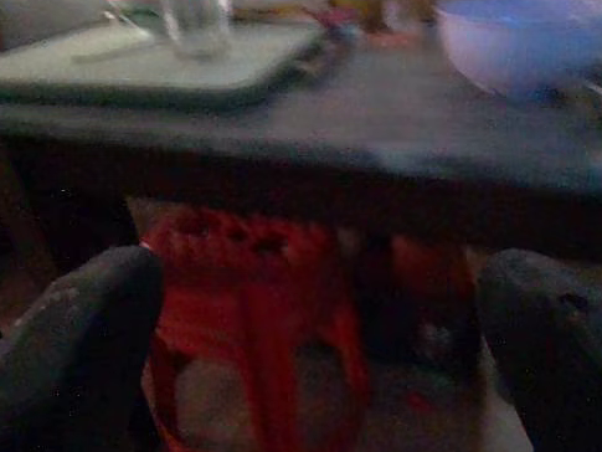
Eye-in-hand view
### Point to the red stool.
[265, 323]

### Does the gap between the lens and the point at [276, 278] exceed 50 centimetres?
yes

